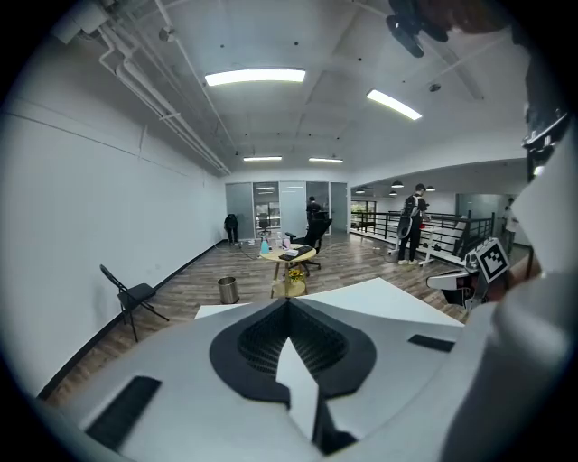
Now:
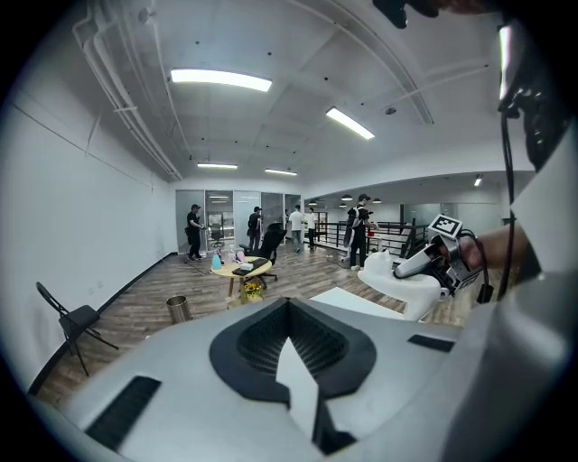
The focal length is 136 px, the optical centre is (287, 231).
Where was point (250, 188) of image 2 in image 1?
[295, 178]
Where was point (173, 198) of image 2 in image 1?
[224, 191]
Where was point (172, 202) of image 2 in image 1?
[222, 195]
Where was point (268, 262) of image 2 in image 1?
[313, 249]
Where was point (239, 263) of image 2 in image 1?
[285, 249]
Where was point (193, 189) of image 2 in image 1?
[241, 181]
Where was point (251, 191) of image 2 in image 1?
[296, 181]
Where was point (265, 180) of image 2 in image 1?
[310, 170]
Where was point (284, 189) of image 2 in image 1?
[330, 178]
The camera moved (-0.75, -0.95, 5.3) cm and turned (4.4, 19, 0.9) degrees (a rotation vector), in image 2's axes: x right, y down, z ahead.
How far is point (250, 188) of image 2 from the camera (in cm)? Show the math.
In image 1: (295, 178)
Lens distortion: small
With the camera's turn undone = (295, 178) rotated by (-4.4, -19, -0.9) degrees = (249, 188)
Parallax in x = 249 - 250 = -1 px, too small to triangulate
Estimated depth ≈ 519.6 cm
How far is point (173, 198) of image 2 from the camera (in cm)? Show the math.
In image 1: (224, 191)
Lens distortion: too large to triangulate
Estimated depth ≈ 396.0 cm
